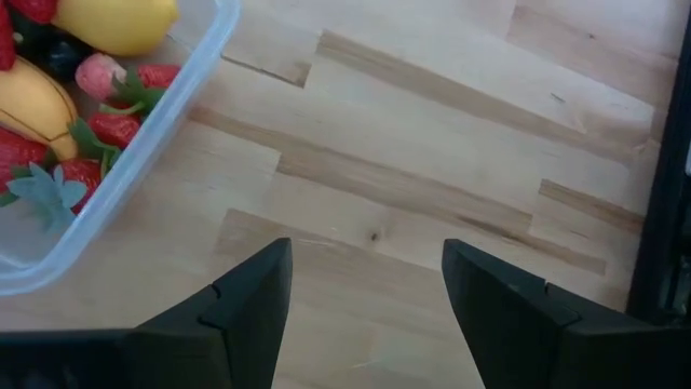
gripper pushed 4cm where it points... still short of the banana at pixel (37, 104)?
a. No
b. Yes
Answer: b
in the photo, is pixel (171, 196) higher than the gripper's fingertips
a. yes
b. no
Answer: a
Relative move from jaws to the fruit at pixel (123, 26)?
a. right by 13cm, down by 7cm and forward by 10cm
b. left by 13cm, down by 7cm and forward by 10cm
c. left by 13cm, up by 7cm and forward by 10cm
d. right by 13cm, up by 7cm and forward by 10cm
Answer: c
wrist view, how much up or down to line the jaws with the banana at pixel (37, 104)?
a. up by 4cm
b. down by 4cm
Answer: a
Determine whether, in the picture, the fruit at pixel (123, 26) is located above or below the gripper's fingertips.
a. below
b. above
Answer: b
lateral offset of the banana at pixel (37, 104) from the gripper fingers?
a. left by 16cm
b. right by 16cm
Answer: a
